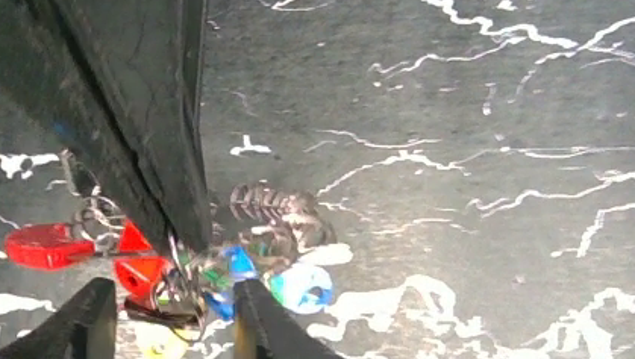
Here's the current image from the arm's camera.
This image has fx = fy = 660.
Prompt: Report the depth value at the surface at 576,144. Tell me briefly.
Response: From where the picture was taken, the surface at 576,144 is about 292 mm away.

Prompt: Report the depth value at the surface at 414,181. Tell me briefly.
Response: From where the picture was taken, the surface at 414,181 is about 288 mm away.

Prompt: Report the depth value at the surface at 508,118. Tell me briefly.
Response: From where the picture was taken, the surface at 508,118 is about 292 mm away.

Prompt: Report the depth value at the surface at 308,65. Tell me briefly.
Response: From where the picture was taken, the surface at 308,65 is about 291 mm away.

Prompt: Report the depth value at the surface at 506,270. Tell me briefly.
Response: From where the picture was taken, the surface at 506,270 is about 286 mm away.

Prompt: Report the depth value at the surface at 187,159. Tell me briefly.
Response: From where the picture was taken, the surface at 187,159 is about 125 mm away.

